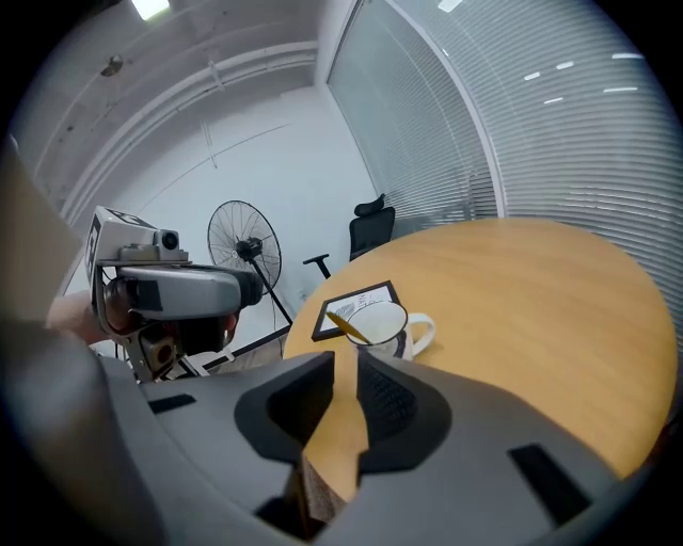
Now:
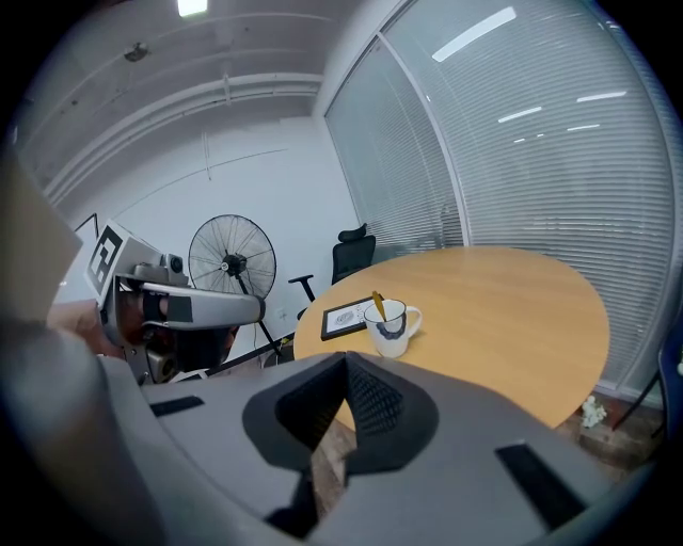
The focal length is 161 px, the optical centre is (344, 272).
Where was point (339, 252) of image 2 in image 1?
[357, 227]
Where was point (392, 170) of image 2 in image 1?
[407, 129]
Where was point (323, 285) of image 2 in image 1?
[341, 264]
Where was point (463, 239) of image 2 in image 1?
[497, 208]
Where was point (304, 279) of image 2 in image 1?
[319, 259]
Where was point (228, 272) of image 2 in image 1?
[242, 258]
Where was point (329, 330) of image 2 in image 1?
[323, 327]
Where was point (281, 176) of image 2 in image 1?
[287, 153]
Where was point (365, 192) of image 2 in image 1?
[380, 159]
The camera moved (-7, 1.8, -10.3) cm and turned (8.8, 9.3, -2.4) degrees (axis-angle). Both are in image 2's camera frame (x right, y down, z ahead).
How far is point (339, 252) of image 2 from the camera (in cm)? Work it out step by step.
Match in image 1: (357, 227)
Lens distortion: small
With the camera's turn undone = (357, 227) rotated by (-8.8, -9.3, 2.4) degrees = (332, 253)
Disparity in x = 332 − 339 = -7 px, too small to triangulate
Depth by eye ≈ 166.2 cm
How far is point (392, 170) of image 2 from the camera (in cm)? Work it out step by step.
Match in image 1: (407, 129)
Lens distortion: too large to triangulate
Depth by eye ≈ 106.3 cm
